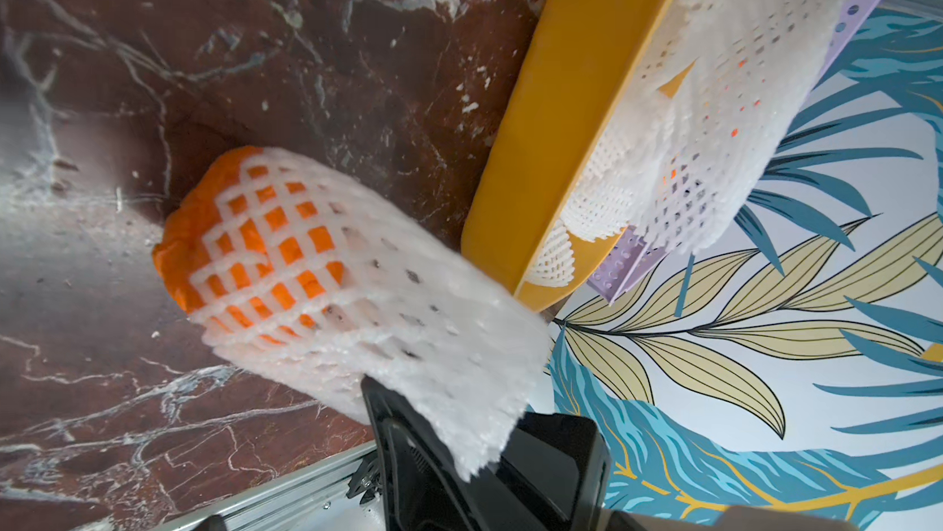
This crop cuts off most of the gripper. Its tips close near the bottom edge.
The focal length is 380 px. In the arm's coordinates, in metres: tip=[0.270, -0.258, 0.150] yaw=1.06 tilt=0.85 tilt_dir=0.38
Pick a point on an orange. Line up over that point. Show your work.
Orange: at (190, 233)
Where the gripper would land: (293, 364)
Error right in the picture ~ -0.003 m
Error up in the picture ~ 0.024 m
Picture right, in the arm's axes = (cos(yaw), sin(yaw)) = (cos(1.06), sin(1.06)) = (0.489, 0.872)
Picture up, in the arm's axes = (-sin(yaw), cos(yaw)) = (-0.872, 0.489)
Move = error right * picture right + error up * picture up = -0.003 * (0.489, 0.872) + 0.024 * (-0.872, 0.489) = (-0.022, 0.009) m
Target = tip + move = (0.270, -0.258) + (-0.022, 0.009) = (0.248, -0.249) m
Distance to move = sqrt((-0.022)**2 + 0.009**2) = 0.024 m
Already lined up (within 0.02 m)? 0.024 >= 0.02, so no
